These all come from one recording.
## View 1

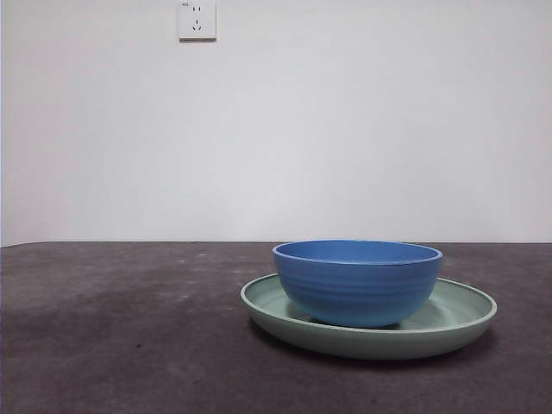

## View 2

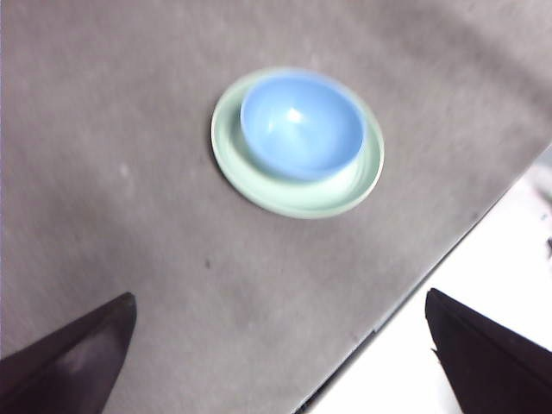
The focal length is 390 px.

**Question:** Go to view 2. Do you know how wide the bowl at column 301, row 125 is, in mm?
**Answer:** 134 millimeters

